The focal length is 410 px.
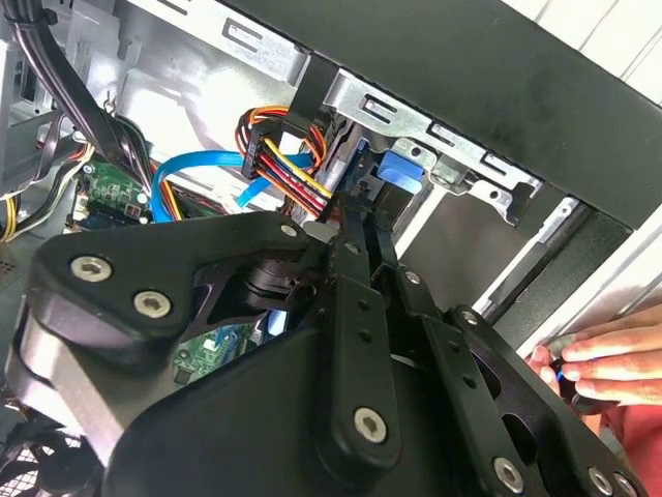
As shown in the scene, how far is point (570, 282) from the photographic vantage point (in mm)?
158

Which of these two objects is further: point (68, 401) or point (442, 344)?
point (442, 344)

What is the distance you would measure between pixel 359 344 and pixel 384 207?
9.6 cm

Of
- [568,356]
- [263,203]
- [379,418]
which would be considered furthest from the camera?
[568,356]

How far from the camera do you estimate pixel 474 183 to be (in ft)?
0.511

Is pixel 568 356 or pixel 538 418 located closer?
pixel 538 418

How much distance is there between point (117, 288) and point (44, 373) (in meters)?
0.020

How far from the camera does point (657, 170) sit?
13.6 centimetres

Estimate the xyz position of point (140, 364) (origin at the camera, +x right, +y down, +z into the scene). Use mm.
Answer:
(-31, 19, 67)

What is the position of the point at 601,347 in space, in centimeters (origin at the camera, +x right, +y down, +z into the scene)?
(23.9, 8.8, 35.7)

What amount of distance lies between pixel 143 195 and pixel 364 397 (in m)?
0.285

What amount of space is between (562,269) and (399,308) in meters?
0.082

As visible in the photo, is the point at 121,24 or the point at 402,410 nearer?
the point at 402,410

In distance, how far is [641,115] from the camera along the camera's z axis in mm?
128

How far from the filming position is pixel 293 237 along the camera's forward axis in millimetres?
112

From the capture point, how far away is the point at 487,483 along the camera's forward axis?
62mm

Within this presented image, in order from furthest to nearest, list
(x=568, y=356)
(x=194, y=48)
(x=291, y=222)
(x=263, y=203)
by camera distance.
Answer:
1. (x=568, y=356)
2. (x=263, y=203)
3. (x=194, y=48)
4. (x=291, y=222)

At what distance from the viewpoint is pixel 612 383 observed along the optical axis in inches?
13.67

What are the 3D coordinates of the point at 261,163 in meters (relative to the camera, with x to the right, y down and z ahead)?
(-0.026, -0.032, 0.159)

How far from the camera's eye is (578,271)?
0.156 meters

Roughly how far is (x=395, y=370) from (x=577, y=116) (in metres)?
0.101

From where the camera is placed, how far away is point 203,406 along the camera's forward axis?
0.061 metres

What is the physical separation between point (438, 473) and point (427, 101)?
0.102m
